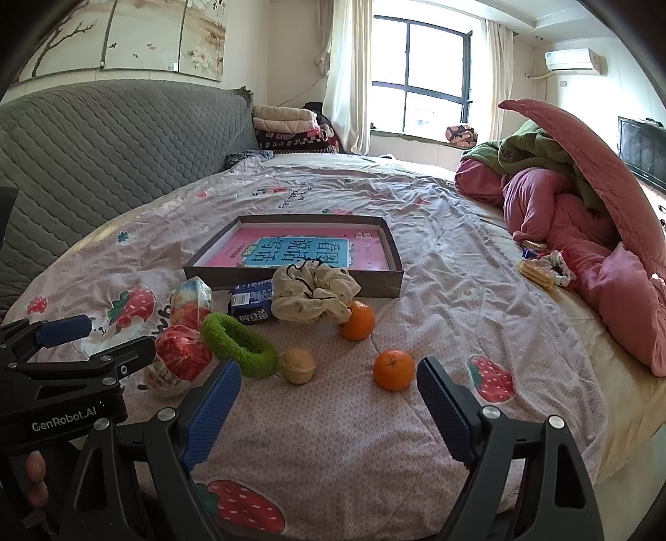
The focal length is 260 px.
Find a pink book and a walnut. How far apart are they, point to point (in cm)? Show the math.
Pink book: at (299, 250), depth ≈ 42.3 cm
Walnut: at (297, 365), depth ≈ 20.9 cm
Offset in the image plane ≈ 13.3 cm
Depth offset = 42.3 - 20.9 = 21.4 cm
Distance = sqrt(offset in the image plane^2 + depth offset^2) = sqrt(13.3^2 + 21.4^2) = 25.2 cm
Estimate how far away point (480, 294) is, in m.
0.335
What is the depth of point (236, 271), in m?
0.317
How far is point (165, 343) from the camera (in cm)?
17.7
